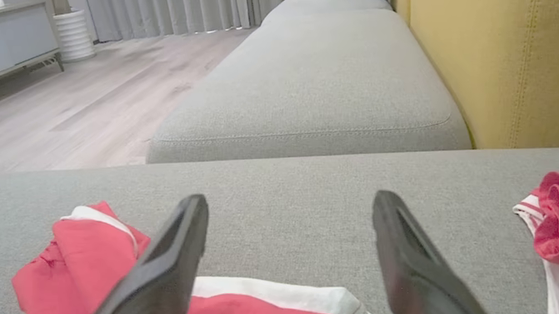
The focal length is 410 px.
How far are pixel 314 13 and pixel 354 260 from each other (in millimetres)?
1368

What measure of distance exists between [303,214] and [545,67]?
0.382 m

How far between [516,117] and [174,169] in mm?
464

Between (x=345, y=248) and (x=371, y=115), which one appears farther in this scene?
(x=371, y=115)

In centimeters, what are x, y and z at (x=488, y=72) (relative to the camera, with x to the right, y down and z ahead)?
(30.5, -12.4, 59.8)

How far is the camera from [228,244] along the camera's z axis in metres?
0.343

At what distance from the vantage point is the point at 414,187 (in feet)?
1.265

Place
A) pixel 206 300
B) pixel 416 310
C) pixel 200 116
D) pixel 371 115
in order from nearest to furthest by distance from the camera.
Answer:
pixel 416 310, pixel 206 300, pixel 371 115, pixel 200 116

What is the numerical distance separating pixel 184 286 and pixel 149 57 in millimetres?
3278

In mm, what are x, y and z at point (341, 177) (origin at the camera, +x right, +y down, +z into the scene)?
(64, 22, 426)

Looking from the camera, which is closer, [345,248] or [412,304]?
[412,304]

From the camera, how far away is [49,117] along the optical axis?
2.093 metres

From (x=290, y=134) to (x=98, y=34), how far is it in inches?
160.61

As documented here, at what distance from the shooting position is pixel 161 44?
3604 mm

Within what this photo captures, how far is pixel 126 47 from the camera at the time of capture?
366.9cm

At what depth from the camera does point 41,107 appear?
2.288 meters

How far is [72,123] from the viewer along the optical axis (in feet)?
6.383

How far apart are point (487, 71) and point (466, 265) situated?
0.410 m

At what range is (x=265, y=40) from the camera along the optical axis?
120.3 centimetres

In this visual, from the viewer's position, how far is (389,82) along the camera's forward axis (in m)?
0.757

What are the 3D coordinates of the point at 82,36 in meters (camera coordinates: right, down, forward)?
(-1.603, -0.979, 3.371)

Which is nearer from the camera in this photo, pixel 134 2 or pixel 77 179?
pixel 77 179

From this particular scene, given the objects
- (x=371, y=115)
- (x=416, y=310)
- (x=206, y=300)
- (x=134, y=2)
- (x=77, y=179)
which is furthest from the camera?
(x=134, y=2)
